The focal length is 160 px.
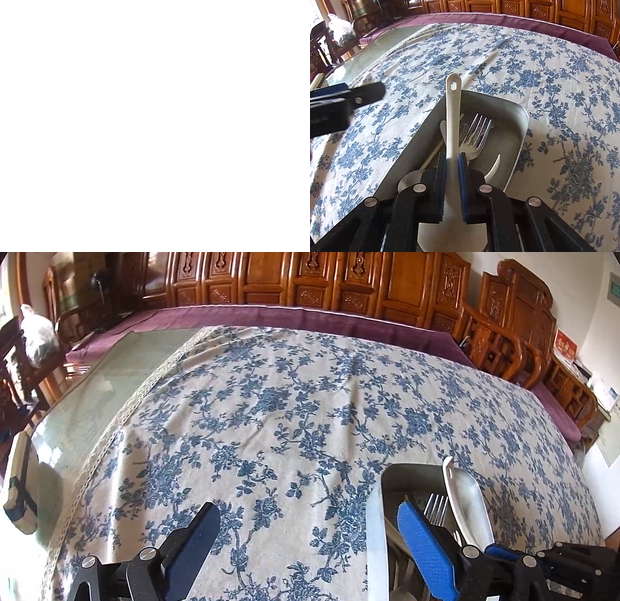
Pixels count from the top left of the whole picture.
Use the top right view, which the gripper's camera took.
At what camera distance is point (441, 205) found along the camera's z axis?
2.85 inches

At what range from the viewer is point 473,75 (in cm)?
32.7

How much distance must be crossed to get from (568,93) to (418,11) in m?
1.597

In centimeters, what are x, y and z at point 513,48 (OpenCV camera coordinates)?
(13.5, -20.6, 38.0)

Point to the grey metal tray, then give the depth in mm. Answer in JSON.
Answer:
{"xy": [515, 151], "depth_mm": 214}

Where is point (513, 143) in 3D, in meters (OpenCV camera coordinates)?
(0.070, 0.025, 0.221)

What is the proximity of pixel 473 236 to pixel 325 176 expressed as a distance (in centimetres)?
31.2

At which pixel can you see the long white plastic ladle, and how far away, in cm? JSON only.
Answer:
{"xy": [453, 110], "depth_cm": 14.0}

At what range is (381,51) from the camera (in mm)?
511

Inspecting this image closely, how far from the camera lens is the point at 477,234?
9.7 cm

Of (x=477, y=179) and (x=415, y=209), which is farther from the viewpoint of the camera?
(x=477, y=179)

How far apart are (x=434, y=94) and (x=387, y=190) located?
20.2cm

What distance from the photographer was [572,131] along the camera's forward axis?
21.8 cm

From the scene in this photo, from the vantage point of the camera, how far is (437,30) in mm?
533

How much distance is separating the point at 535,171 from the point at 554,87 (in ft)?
0.596

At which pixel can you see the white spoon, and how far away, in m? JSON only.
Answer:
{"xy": [453, 130], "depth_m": 0.134}

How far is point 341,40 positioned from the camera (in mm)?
1097

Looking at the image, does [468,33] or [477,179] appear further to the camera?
[468,33]

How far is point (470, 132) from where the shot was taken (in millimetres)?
206

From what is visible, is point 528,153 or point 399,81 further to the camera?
point 399,81
